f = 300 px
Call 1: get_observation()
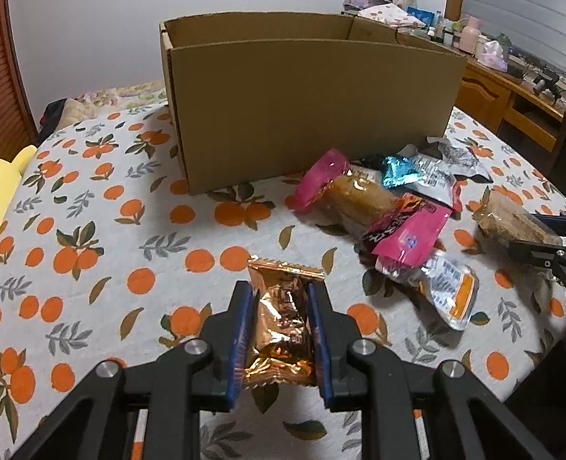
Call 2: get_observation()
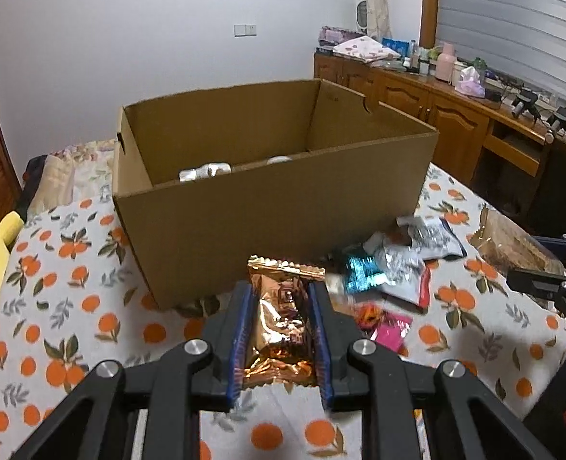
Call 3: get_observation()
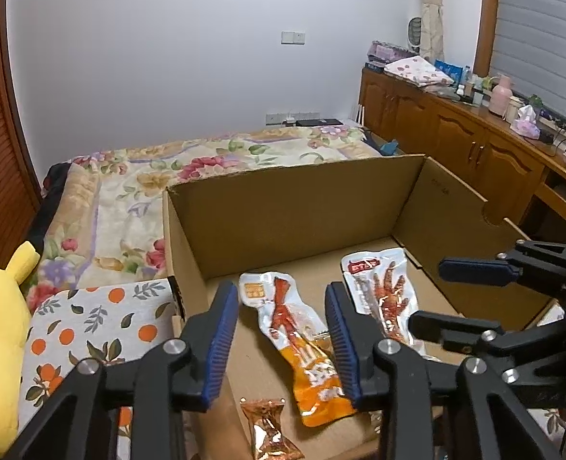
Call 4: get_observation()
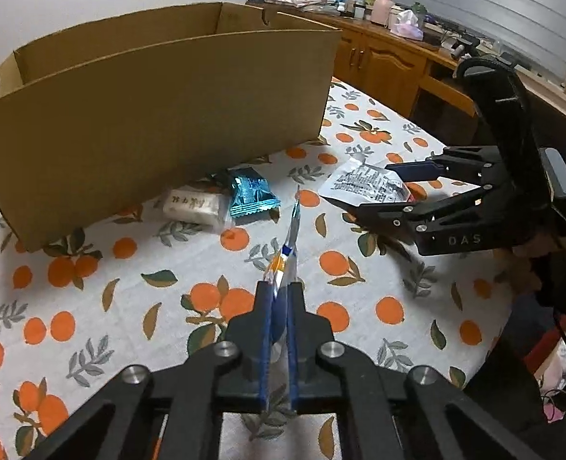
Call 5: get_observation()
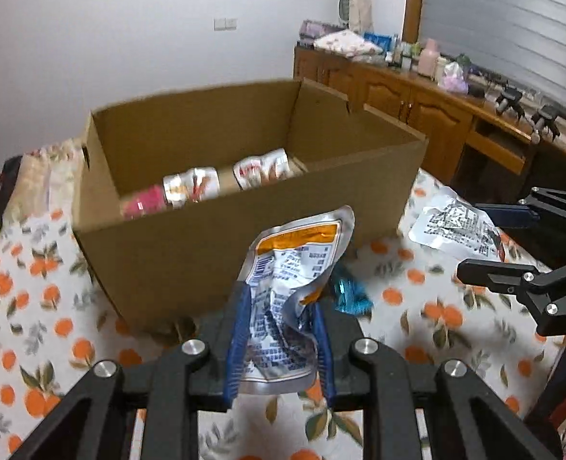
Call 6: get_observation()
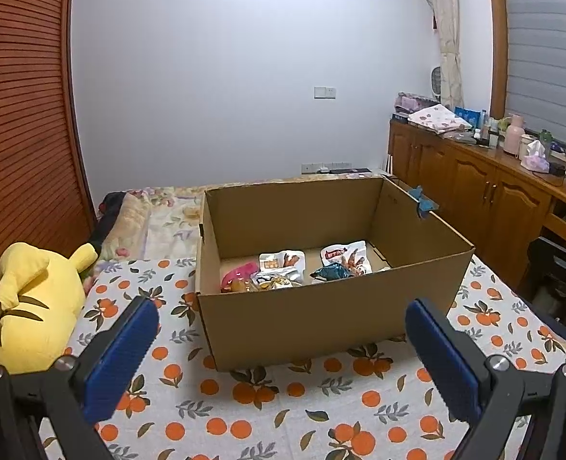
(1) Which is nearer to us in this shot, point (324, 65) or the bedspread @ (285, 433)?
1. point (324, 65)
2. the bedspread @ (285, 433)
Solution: 2
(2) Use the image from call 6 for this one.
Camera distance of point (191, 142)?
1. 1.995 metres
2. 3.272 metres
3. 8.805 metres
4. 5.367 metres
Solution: 1
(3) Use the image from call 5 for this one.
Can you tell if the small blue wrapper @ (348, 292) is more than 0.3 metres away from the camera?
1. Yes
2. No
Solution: 2
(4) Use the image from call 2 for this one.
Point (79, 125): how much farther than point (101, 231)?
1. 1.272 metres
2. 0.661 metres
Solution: 1
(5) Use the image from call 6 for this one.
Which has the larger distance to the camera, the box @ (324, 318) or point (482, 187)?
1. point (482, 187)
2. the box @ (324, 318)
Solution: 1
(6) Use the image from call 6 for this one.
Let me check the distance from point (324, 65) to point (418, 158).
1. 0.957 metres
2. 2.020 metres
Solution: 1
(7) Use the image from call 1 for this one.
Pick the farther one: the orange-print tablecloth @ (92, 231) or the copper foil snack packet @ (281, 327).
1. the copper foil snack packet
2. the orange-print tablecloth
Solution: 2
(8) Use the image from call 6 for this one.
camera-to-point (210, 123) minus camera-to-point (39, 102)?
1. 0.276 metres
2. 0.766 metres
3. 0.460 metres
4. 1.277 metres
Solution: 4
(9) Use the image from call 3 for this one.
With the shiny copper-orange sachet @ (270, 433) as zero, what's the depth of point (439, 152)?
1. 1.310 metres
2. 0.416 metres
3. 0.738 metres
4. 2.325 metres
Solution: 1
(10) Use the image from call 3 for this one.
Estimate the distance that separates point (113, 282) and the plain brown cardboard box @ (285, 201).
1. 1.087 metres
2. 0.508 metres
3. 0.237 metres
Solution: 2
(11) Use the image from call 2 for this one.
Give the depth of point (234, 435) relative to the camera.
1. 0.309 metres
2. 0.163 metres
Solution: 2
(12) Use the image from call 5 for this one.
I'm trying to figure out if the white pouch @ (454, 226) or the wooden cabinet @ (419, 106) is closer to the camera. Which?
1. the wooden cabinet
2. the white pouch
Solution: 2
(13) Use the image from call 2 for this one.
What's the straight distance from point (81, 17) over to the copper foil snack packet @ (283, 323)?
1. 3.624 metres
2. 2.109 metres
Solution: 2
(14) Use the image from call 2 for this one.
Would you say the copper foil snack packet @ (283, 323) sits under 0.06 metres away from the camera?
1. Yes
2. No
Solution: 2
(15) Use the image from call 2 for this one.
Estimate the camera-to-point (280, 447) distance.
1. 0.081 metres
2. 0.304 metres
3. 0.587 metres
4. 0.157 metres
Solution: 4
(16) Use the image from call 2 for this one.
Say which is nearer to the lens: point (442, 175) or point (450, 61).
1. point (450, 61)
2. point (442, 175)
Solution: 2
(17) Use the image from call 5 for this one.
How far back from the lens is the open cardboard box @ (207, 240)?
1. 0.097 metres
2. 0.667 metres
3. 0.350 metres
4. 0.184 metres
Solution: 4
